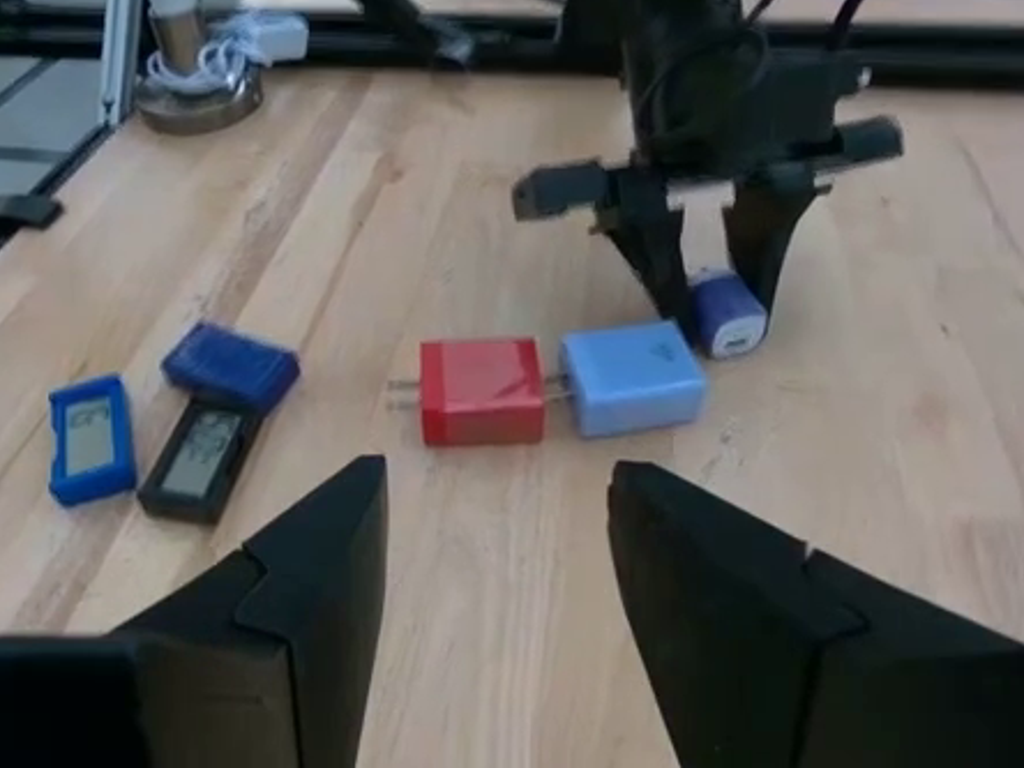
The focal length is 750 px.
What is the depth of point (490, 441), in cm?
34.1
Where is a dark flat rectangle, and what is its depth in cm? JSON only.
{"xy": [201, 457], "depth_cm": 33.5}
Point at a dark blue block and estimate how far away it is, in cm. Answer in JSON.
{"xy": [231, 365], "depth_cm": 36.9}
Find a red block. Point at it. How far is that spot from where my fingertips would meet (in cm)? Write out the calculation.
Where the fingertips would meet: at (497, 485), depth ≈ 10.9 cm
Red block: at (483, 390), depth ≈ 33.3 cm
Ahead = object depth − fingertip depth = 33.3 − 10.9 = 22.4 cm
Right of the fingertips ≈ 1.5 cm
Down from the fingertips ≈ -0.4 cm
Total distance = √(ahead² + right² + down²) = √(22.4² + 1.5² + (-0.4)²) = 22.5 cm
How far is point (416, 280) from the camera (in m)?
0.430
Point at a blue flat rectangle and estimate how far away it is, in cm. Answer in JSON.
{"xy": [91, 439], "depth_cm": 34.7}
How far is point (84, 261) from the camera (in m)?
0.464
